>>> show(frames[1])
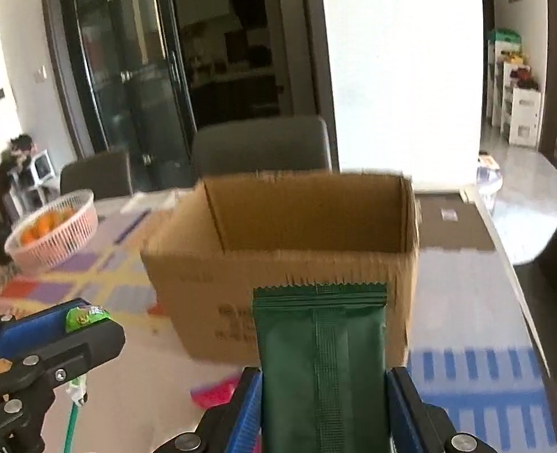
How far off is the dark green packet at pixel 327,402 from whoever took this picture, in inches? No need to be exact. 4 in, roughly.
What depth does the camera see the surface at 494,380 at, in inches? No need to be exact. It's roughly 10 in from the lens.
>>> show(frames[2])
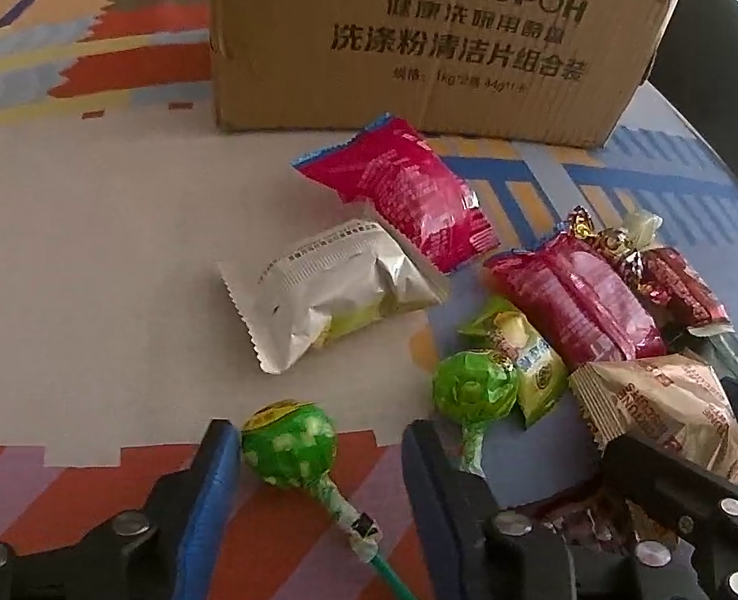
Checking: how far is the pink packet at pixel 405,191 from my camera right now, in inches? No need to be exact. 7 in from the camera.
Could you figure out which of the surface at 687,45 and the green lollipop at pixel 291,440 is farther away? The surface at 687,45 is more distant.
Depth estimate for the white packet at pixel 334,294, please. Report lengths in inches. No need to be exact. Roughly 6 in.
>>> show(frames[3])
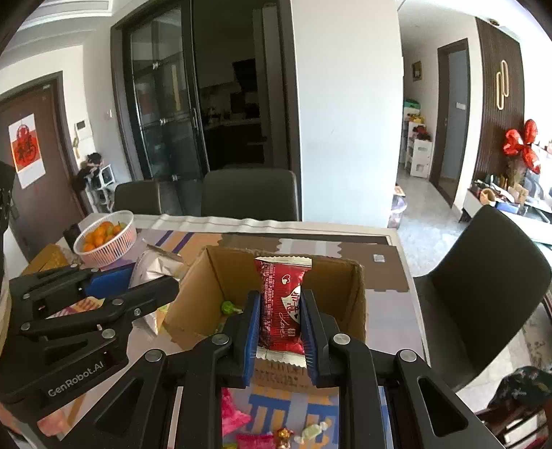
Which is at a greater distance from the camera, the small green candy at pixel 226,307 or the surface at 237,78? The surface at 237,78, I'd say.
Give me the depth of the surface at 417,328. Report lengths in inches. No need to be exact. The depth is 13 in.
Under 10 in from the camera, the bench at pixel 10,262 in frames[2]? Yes
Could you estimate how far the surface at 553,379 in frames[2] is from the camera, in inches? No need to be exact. It's about 6 in away.
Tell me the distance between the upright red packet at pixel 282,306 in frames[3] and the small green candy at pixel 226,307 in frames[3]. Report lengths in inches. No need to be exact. Straight line: 12 in.
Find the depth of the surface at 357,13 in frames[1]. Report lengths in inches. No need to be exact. Maybe 45 in.
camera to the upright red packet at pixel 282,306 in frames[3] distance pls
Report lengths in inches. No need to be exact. 4 in.
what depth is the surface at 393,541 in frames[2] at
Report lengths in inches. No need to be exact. 5 in or so.
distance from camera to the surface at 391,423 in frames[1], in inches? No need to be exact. Roughly 4 in.
